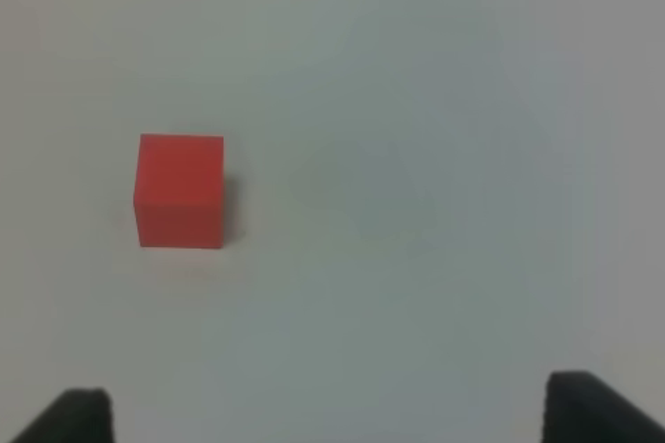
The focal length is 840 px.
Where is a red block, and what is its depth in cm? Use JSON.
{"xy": [177, 199], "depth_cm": 38.4}
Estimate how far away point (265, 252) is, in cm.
41.5
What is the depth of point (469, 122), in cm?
47.9
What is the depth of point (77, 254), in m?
0.41
